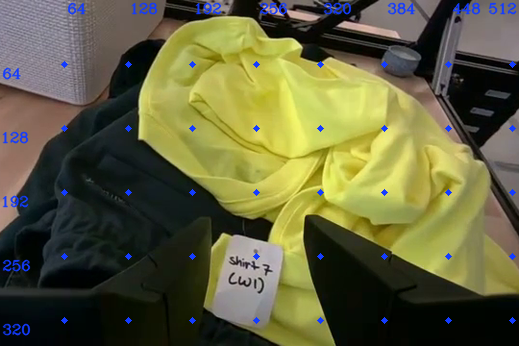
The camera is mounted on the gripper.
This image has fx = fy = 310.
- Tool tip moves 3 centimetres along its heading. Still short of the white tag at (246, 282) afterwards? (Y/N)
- Y
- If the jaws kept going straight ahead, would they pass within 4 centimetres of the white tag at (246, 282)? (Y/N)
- N
